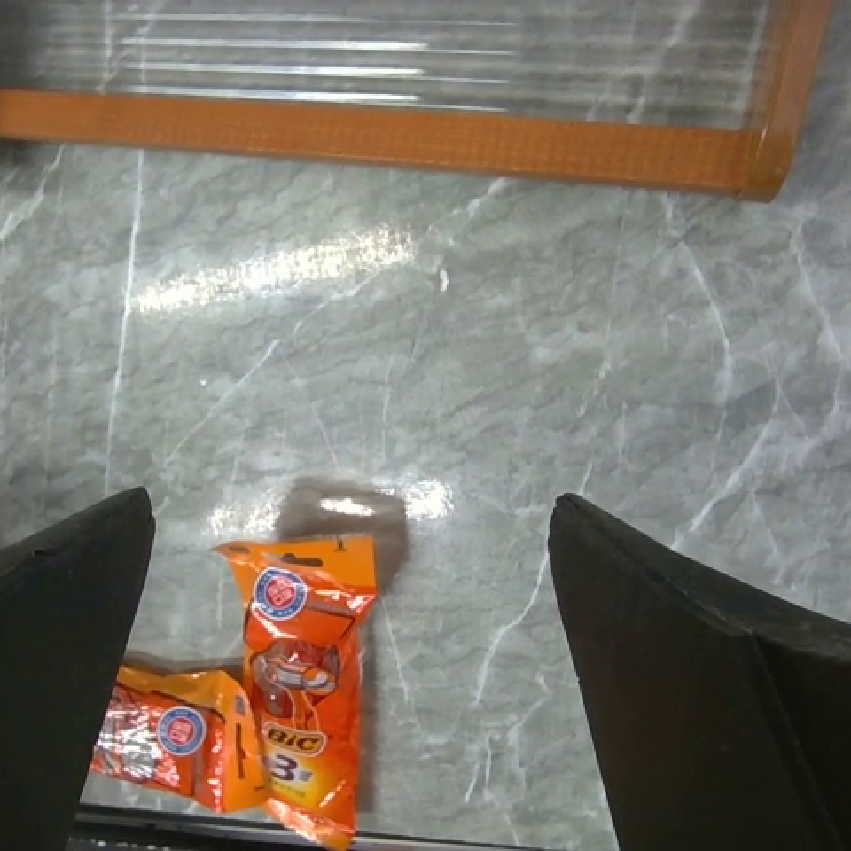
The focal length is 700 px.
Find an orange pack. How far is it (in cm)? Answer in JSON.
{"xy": [176, 734], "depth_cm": 36.1}
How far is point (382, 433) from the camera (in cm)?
32.1
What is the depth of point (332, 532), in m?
0.339
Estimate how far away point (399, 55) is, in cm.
28.3
